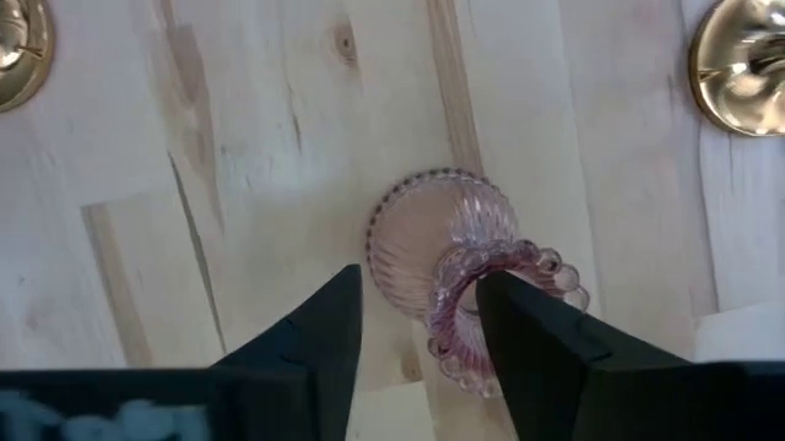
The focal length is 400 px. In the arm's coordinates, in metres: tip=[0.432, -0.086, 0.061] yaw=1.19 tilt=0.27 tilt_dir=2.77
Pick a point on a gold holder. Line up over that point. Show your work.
Gold holder: pixel (26, 23)
Where the gripper would land: (418, 255)
Offset right in the image ≈ -0.156 m
Offset up in the image ≈ 0.092 m
Image right, in the arm's axes = (cos(yaw), sin(yaw)) = (cos(1.19), sin(1.19)) = (0.372, 0.928)
Image up, in the arm's axes = (-sin(yaw), cos(yaw)) = (-0.928, 0.372)
Move = offset right * image right + offset up * image up = -0.156 * (0.372, 0.928) + 0.092 * (-0.928, 0.372) = (-0.143, -0.111) m
New position = tip + move = (0.432, -0.086) + (-0.143, -0.111) = (0.289, -0.197) m
Length of the move = sqrt((-0.143)^2 + (-0.111)^2) = 0.181 m
Lined up before the move (within 0.02 m)? 0.181 >= 0.02, so no
